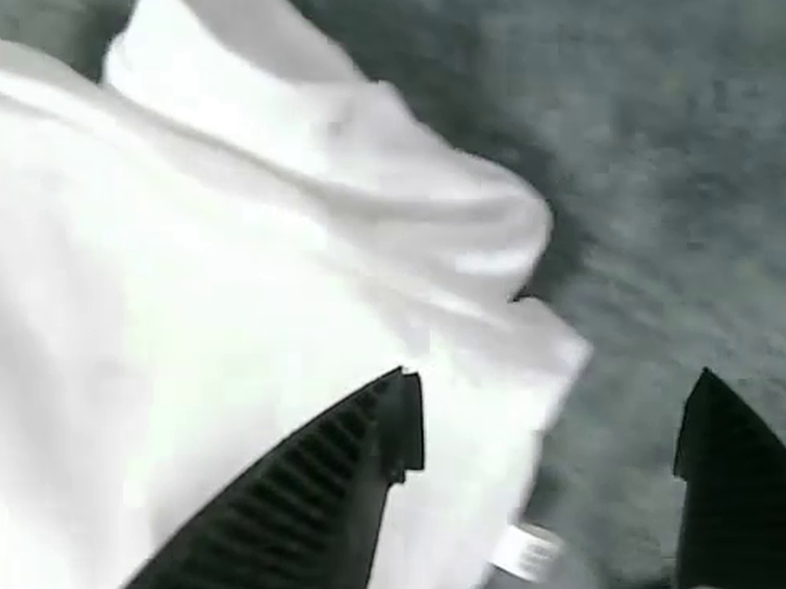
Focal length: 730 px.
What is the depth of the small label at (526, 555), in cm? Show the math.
Actual size: about 1.3 cm
Opposite edges: (517, 576), (540, 526)
Size in the image = sqrt((540 - 517)^2 + (576 - 526)^2) = 55 px
Depth = focal length * actual size / size in the image = 730 * 1.3 / 55 = 17.3 cm
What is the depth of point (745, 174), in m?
0.135
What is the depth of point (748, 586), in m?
0.082
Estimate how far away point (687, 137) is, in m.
0.135
